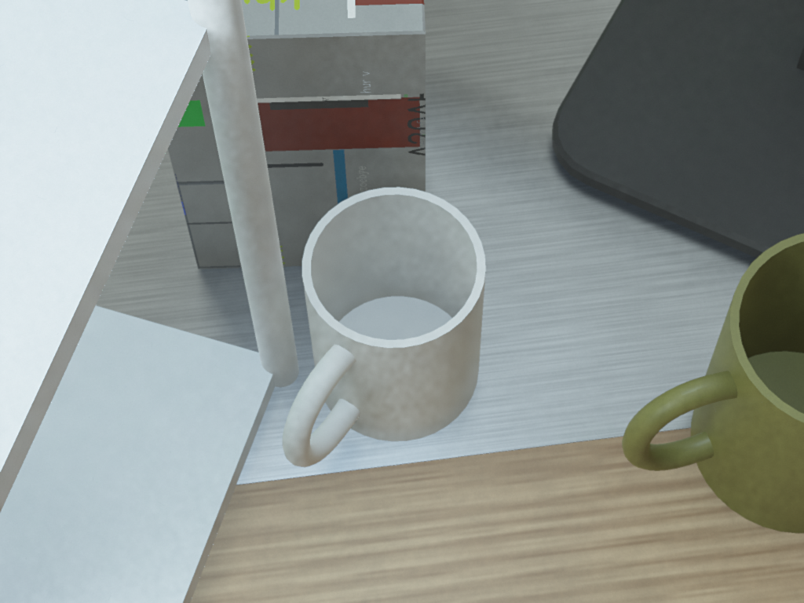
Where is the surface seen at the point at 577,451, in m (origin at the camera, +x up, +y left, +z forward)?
(-0.058, -0.068, 0.639)

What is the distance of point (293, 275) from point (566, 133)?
0.428ft

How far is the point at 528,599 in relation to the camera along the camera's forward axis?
24.09 inches

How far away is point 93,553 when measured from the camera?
2.001 feet

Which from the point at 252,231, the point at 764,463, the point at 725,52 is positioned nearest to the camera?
the point at 252,231

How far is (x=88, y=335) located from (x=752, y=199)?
276 millimetres

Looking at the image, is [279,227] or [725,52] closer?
[279,227]

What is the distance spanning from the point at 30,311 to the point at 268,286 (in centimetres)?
17.7

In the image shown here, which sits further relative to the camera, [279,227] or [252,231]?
[279,227]

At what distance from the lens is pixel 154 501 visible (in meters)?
0.62

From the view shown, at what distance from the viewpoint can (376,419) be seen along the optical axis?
0.62 meters

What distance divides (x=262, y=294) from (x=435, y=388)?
0.243 ft

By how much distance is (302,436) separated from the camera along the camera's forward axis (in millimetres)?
579

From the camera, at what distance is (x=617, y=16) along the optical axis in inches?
28.51

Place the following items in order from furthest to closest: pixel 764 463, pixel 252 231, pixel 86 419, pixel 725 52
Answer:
pixel 725 52
pixel 86 419
pixel 764 463
pixel 252 231

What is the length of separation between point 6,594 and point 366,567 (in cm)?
13.2

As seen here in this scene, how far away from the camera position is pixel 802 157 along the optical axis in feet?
2.26

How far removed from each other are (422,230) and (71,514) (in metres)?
0.17

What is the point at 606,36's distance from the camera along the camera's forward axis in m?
0.72

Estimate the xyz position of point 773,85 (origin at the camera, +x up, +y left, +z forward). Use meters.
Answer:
(0.093, -0.159, 0.706)

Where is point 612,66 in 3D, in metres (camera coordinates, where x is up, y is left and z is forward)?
(0.102, -0.091, 0.712)

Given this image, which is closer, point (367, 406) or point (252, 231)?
point (252, 231)

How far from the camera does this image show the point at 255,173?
516 millimetres
